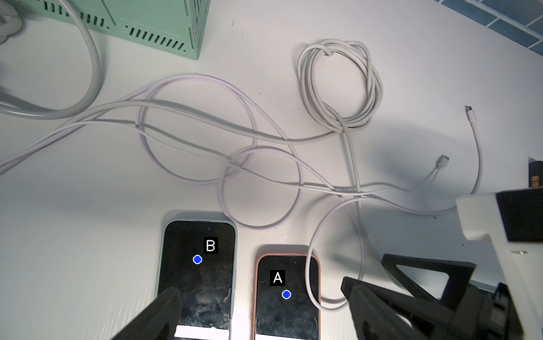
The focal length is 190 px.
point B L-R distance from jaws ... left by 6.9 cm
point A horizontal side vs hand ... right
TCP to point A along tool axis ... 6.5 cm
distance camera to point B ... 18.9 cm
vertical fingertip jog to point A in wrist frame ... down by 10.6 cm
